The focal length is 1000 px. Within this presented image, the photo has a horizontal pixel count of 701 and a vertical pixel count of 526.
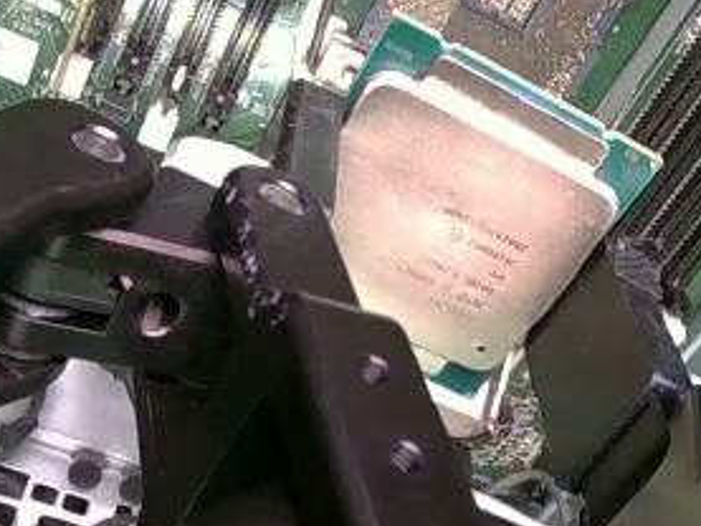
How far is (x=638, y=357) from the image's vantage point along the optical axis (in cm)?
13.1

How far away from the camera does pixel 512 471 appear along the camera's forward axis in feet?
0.98

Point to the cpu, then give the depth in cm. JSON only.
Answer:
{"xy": [479, 211], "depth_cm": 14.6}

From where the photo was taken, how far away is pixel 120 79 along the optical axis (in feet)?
0.72

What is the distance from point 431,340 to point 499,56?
9.0cm

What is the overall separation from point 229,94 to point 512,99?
4.13 inches

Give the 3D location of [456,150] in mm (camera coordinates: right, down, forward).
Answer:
(15, -16, 140)

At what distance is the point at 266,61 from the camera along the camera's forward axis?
0.23 meters

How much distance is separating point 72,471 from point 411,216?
0.692ft

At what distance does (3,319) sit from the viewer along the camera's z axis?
0.324 ft

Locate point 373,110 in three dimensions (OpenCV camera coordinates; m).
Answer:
(0.003, -0.021, 0.138)

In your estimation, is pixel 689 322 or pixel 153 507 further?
pixel 689 322

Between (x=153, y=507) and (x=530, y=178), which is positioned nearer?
(x=153, y=507)

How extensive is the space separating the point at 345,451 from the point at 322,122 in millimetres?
69

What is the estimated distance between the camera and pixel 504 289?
0.15m

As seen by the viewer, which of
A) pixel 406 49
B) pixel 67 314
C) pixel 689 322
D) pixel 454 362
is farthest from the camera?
pixel 689 322

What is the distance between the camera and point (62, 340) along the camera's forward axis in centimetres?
10.2

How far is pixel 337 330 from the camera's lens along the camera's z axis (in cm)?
9.0
